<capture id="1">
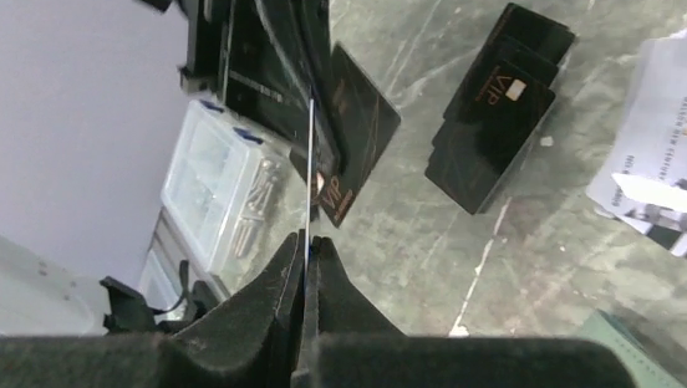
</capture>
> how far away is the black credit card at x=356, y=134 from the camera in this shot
Approximately 0.269 metres
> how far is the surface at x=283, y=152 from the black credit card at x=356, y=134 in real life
Approximately 0.279 metres
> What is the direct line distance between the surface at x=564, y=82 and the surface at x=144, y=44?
Approximately 0.554 metres
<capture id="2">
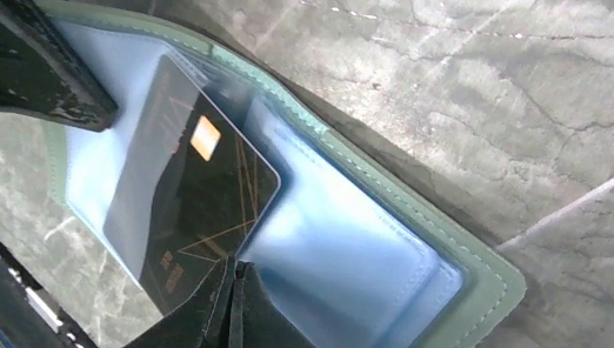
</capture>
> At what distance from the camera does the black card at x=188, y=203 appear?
Approximately 0.158 metres
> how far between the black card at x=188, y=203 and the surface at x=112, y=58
Approximately 0.050 metres
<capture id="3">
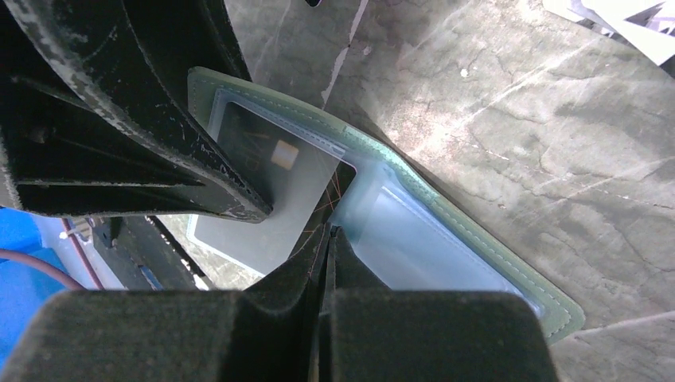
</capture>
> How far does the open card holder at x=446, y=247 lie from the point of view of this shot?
Approximately 0.125 metres
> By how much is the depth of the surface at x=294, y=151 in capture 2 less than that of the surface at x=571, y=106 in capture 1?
0.158 metres
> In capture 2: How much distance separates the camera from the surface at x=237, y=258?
Approximately 0.151 metres
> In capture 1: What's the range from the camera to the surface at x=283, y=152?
Approximately 0.540 metres
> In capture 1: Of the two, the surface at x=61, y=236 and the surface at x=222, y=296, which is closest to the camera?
The surface at x=222, y=296
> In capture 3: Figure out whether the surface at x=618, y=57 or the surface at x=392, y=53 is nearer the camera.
The surface at x=618, y=57
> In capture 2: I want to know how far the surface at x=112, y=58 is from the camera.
Approximately 0.154 metres
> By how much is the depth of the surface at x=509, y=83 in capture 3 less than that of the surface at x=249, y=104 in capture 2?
0.042 metres
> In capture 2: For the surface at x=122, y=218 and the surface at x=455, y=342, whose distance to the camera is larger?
The surface at x=122, y=218
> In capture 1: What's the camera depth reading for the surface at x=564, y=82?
Approximately 0.302 metres
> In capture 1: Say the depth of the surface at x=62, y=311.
Approximately 0.423 metres
